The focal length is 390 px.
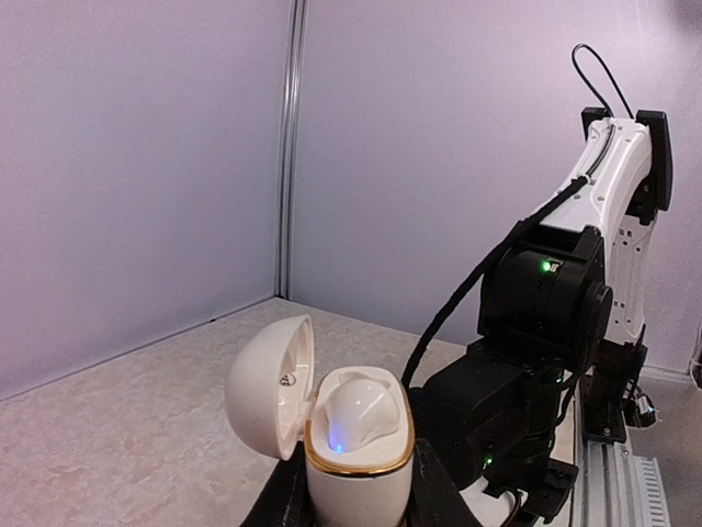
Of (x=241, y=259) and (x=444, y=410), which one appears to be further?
(x=241, y=259)

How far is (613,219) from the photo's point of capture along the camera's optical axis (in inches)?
9.25

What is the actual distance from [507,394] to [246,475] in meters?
0.313

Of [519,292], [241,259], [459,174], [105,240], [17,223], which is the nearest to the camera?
[519,292]

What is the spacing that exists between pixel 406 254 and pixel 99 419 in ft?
2.249

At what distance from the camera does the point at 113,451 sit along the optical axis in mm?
364

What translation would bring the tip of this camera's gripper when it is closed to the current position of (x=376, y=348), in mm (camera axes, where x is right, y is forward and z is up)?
(45, 628, -109)

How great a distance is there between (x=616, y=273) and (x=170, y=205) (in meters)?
0.747

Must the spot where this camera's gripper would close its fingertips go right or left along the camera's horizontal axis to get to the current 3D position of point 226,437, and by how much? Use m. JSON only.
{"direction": "left", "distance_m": 0.158}

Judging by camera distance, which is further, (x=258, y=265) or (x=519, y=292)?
(x=258, y=265)

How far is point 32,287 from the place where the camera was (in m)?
0.458

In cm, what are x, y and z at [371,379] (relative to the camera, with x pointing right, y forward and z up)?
(0.4, 7.9, -2.4)

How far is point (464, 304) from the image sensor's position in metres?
0.816

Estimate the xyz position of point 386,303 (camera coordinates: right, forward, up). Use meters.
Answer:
(0.081, 0.912, -0.093)

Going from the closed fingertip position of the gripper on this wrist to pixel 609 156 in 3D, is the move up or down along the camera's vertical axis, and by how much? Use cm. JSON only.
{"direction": "up", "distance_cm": 13.6}

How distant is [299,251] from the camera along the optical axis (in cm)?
100.6

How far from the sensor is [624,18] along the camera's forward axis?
20.87 inches

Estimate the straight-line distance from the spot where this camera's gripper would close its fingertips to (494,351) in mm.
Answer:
151

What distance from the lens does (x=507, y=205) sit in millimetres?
739

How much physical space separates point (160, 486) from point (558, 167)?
2.689 feet

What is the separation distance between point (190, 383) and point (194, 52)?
61.7cm

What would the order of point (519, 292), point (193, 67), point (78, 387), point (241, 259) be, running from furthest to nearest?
point (241, 259) → point (193, 67) → point (78, 387) → point (519, 292)

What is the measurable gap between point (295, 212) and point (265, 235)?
3.91 inches

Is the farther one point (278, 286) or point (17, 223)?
point (278, 286)

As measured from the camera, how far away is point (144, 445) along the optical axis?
38.9 cm

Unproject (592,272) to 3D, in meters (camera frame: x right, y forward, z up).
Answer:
(0.138, 0.194, -0.005)

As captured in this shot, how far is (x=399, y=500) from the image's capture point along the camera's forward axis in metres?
0.066
